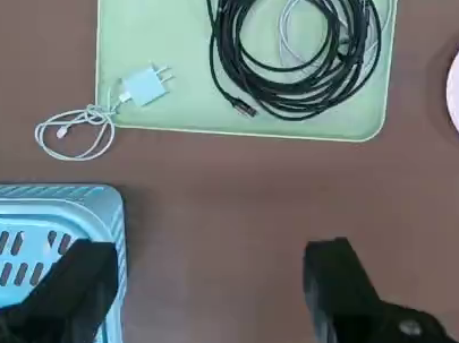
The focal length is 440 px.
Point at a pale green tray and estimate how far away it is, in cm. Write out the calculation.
Location: (153, 23)
Endpoints: (99, 19), (392, 39)
Apparent size = √((392 - 99)² + (39 - 19)²) = 294 px
Actual size ≈ 37.7 cm
Depth = focal length × actual size / apparent size = 440 × 37.7 / 294 = 56.4 cm
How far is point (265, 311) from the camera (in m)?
0.615
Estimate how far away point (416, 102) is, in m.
0.579
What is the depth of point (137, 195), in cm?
59.2
